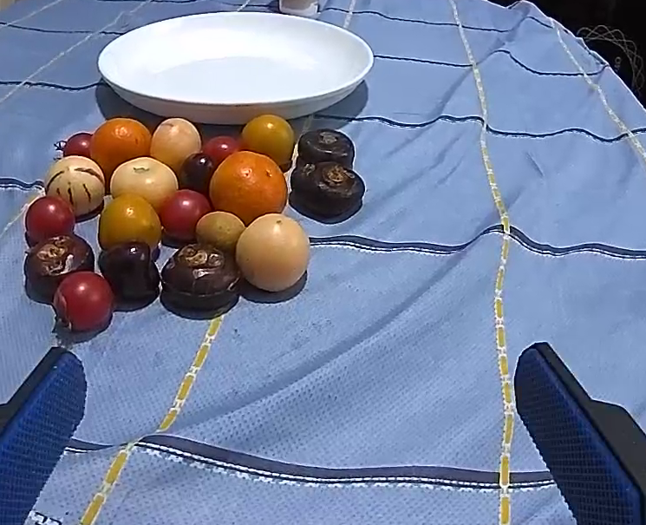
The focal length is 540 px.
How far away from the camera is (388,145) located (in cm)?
41.3

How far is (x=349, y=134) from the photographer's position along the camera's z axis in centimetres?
42.4

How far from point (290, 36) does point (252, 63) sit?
6.6 cm

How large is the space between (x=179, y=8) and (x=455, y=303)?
61.6cm

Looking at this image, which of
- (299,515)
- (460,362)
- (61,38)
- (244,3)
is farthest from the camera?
(244,3)

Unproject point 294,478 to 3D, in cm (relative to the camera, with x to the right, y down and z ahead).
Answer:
(-1.1, 8.7, 20.4)

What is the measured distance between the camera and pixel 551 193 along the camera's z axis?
1.200 feet

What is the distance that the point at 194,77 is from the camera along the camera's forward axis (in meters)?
0.477

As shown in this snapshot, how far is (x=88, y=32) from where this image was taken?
59.9cm

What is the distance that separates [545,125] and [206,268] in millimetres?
347

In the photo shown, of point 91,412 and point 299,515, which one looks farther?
point 91,412

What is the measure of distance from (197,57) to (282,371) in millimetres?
391

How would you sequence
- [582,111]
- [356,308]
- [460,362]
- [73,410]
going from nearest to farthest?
[73,410] < [460,362] < [356,308] < [582,111]

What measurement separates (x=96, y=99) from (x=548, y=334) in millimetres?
413

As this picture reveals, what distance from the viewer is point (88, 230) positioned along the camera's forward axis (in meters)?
0.316

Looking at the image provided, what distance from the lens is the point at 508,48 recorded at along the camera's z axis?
56.1cm

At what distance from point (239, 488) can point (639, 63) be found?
1.642m

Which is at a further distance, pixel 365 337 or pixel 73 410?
pixel 365 337

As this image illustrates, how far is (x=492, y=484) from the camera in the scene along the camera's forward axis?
0.667 ft

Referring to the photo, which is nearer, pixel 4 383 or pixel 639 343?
pixel 4 383

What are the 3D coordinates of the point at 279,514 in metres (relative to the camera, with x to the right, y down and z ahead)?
(-0.016, 0.098, 0.190)

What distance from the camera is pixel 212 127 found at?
1.362 feet

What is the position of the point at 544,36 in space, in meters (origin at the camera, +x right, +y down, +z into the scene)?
(0.306, -0.299, 0.635)
